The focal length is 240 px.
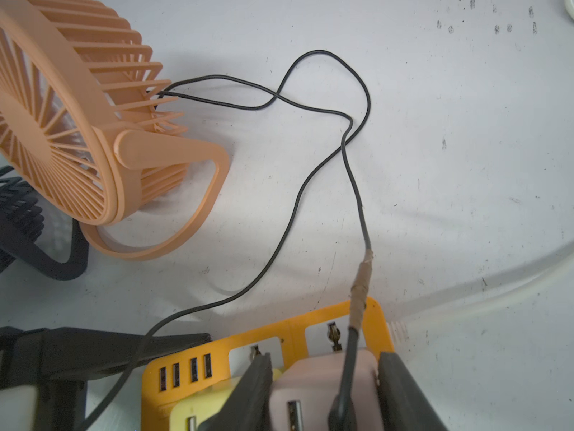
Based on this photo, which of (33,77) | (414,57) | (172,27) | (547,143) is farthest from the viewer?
(172,27)

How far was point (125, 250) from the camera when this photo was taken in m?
0.222

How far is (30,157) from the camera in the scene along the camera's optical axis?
0.180 metres

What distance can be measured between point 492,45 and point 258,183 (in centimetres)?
24.2

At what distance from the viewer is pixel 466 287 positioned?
0.154 m

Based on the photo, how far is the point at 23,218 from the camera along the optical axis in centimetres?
20.1

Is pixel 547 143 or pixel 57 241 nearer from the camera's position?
pixel 547 143

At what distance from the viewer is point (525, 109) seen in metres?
0.183

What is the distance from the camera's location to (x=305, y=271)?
18.2 cm

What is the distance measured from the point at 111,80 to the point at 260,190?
0.373ft

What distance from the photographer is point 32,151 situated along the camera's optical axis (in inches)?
6.81

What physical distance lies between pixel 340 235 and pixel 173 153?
128 mm

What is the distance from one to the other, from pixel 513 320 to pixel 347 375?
14.7cm

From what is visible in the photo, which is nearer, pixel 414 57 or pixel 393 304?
pixel 393 304

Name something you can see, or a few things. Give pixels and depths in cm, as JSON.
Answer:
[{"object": "pink adapter", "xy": [303, 384], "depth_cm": 7.6}]

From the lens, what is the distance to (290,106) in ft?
0.771

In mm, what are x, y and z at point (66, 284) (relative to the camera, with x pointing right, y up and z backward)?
(-194, -58, -228)

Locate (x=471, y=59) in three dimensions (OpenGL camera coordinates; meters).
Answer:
(0.168, 0.132, -0.209)
